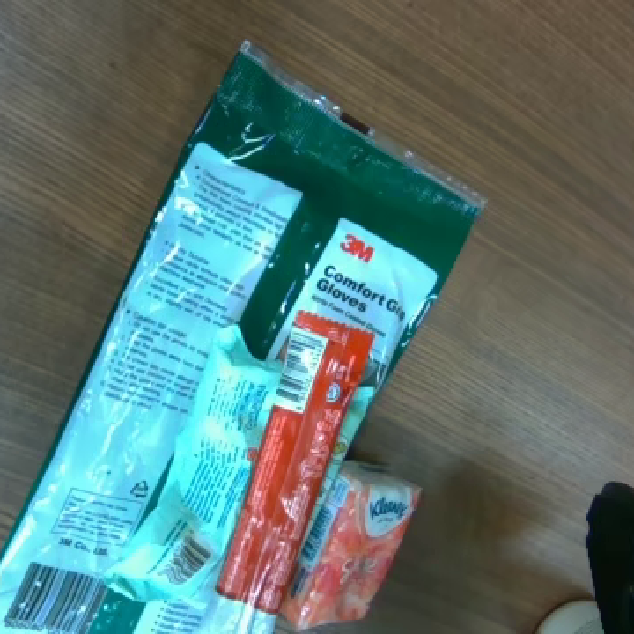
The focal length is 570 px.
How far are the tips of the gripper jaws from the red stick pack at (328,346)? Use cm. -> 13.7
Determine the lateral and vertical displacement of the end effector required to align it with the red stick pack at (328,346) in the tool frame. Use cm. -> right 1.5, down 3.9
